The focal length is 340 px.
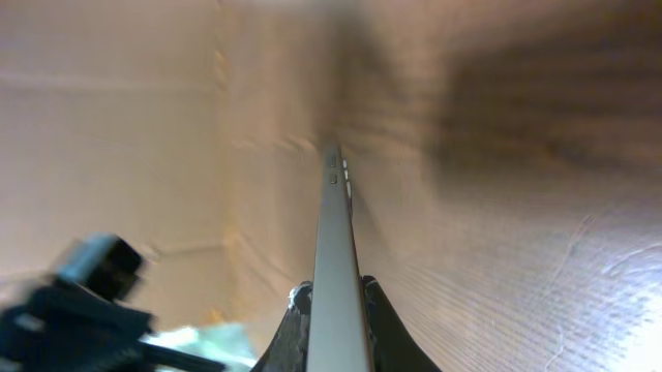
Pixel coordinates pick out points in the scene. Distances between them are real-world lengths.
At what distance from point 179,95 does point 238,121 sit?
190 millimetres

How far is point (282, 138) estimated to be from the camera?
44.9 centimetres

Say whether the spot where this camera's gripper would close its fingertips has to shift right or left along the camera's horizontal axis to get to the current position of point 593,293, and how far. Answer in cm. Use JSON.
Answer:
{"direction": "right", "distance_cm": 11.0}

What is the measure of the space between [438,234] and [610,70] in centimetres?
12.1

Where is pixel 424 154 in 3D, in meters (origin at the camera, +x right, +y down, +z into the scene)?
(0.063, -0.020, 0.218)

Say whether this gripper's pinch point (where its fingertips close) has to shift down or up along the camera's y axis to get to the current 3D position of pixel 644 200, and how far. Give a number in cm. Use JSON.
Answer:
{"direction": "up", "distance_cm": 2.9}

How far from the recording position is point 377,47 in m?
0.252

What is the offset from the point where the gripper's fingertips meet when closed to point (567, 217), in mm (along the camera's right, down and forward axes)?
(104, -21, 50)

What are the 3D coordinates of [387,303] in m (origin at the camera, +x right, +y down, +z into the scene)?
(0.014, 0.029, 0.081)

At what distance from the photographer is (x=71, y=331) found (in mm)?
169

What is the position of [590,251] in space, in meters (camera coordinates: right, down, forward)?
(0.109, 0.028, 0.138)

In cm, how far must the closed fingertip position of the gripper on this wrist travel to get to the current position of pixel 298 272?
35.6

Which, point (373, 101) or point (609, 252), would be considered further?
point (373, 101)

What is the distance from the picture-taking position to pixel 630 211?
0.125m

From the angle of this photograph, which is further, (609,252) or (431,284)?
(431,284)

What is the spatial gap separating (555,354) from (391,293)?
122 millimetres

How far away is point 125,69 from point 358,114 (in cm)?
63.4

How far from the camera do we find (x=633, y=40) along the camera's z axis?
0.394ft

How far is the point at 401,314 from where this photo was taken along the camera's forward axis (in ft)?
0.832

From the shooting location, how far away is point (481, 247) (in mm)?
185

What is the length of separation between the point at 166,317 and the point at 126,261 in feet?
2.135

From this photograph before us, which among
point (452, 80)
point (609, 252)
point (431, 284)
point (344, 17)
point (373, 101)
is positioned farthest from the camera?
point (344, 17)

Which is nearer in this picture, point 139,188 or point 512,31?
point 512,31

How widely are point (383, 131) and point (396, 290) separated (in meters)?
0.122

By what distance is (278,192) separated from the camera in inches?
18.90

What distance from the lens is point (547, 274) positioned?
15.4cm

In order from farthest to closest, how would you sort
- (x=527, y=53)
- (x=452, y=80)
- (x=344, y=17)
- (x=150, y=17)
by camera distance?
(x=150, y=17)
(x=344, y=17)
(x=452, y=80)
(x=527, y=53)
